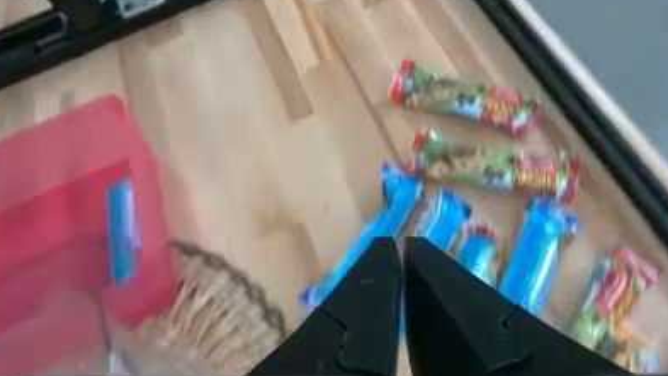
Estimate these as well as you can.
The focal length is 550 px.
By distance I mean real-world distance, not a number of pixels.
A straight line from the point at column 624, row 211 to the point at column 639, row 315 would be 76 mm long.
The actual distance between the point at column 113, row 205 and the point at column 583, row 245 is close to 367 mm.
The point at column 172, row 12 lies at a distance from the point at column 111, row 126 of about 176 mm.
